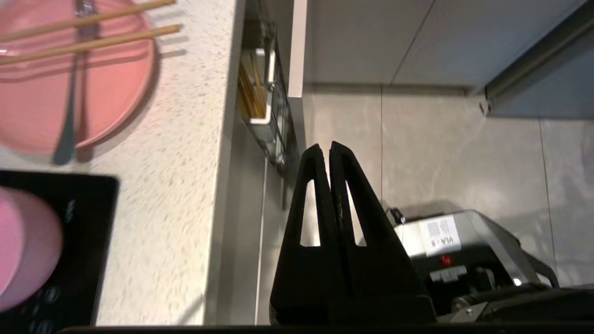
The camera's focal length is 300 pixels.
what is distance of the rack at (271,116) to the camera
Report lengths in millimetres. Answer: 650 mm.
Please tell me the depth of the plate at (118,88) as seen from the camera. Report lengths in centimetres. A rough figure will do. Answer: It's 34 cm away.
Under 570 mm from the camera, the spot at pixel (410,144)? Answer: no
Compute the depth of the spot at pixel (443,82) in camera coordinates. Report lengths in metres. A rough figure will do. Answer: That's 1.03 m.
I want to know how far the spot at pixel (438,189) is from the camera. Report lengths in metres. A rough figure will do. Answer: The camera is 1.13 m from the spot at pixel (438,189).
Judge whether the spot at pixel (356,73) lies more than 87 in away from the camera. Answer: no
